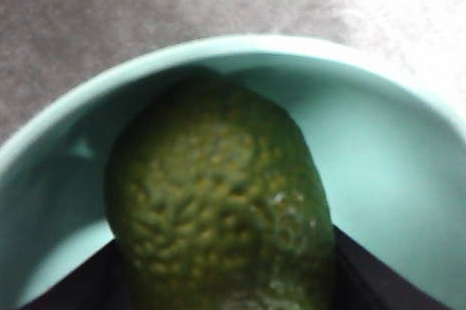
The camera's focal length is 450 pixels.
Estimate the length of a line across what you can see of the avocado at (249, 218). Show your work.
True span ≈ 4.5 cm
Opposite edges: (108, 222), (330, 217)
Span in the image = sqrt((330 - 108)^2 + (222 - 217)^2) = 222 px
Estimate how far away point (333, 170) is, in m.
0.136
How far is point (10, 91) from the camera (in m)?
0.126
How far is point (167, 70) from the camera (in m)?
0.096
